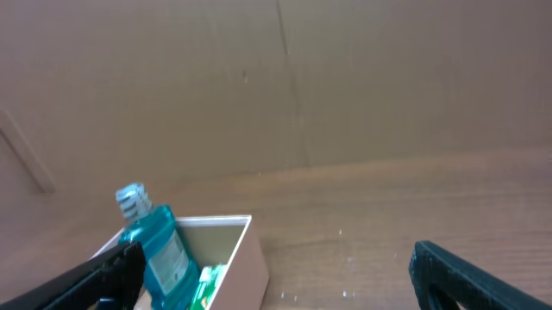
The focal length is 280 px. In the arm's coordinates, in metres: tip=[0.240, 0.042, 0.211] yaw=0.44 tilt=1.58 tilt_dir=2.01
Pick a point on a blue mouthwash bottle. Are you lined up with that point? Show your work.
Blue mouthwash bottle: pixel (171, 275)
Spot straight below the gripper: below the image
Error right in the image: about -0.167 m
Error up in the image: about 0.177 m
Image right, in the arm's axes = (cos(yaw), sin(yaw)) = (cos(0.44), sin(0.44)) = (0.905, 0.426)
Image up, in the arm's axes = (-sin(yaw), cos(yaw)) = (-0.426, 0.905)
Move = error right * image right + error up * image up = -0.167 * (0.905, 0.426) + 0.177 * (-0.426, 0.905) = (-0.227, 0.089) m
New position = tip + move = (0.240, 0.042) + (-0.227, 0.089) = (0.013, 0.131) m
Distance to move = sqrt((-0.227)^2 + 0.089^2) = 0.244 m
Lined up (within 0.02 m)? 0.244 >= 0.02, so no
